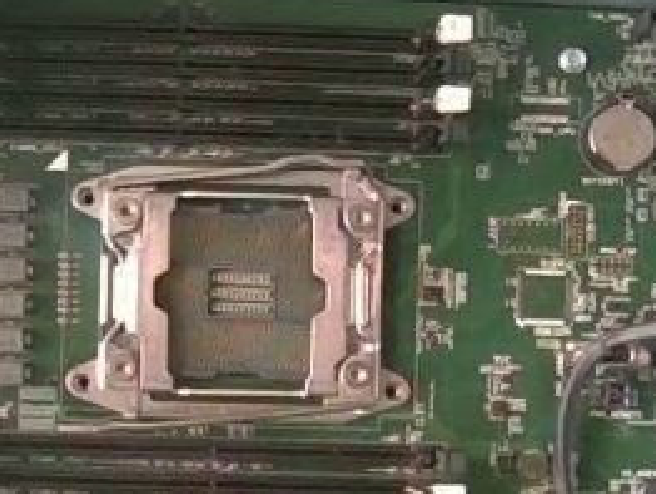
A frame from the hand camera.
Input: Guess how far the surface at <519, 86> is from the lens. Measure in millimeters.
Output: approx. 318 mm
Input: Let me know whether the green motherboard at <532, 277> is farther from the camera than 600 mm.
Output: no
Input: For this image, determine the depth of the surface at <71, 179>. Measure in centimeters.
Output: approx. 30.0 cm
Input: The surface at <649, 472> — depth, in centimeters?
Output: approx. 31.0 cm
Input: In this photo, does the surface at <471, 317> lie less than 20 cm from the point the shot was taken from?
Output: no
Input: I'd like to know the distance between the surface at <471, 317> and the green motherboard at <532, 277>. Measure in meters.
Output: approx. 0.022 m
